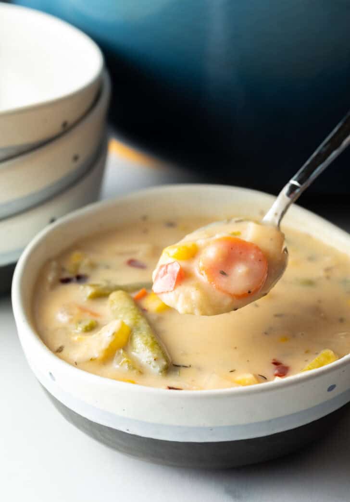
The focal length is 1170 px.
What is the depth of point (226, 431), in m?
0.414
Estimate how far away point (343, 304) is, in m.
0.482
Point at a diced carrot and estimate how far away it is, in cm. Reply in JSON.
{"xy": [234, 266], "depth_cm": 45.1}
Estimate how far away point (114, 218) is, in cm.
54.0
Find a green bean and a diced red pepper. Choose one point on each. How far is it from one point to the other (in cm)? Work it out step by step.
Green bean: pixel (139, 332), depth ≈ 45.4 cm
Diced red pepper: pixel (168, 277), depth ≈ 45.4 cm
Offset across the image ≈ 2.4 cm
Depth offset = 45.4 - 45.4 = 0.0 cm
Total distance = √(offset across the image² + depth offset²) = √(2.4² + 0.0²) = 2.4 cm
